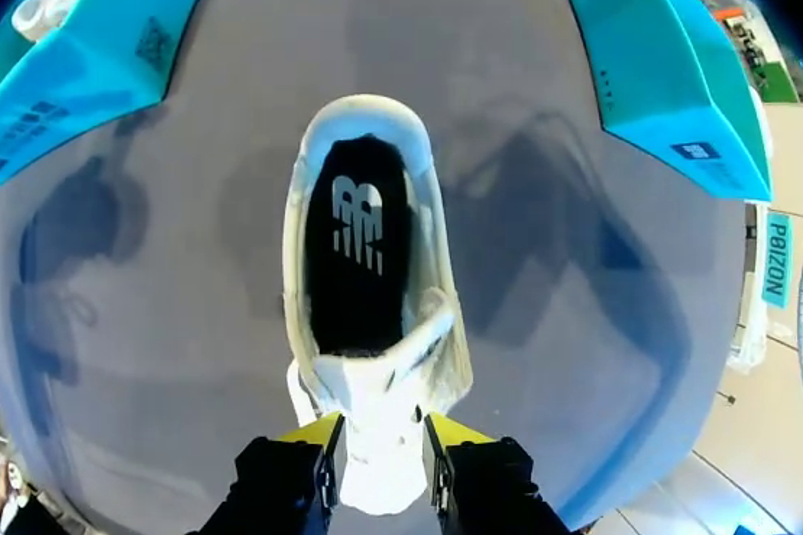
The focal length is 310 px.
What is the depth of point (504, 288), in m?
0.237
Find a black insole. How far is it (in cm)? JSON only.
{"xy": [358, 227], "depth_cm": 17.1}
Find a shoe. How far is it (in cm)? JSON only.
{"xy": [371, 278], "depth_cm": 18.1}
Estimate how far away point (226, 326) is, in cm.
21.3
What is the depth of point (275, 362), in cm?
22.5
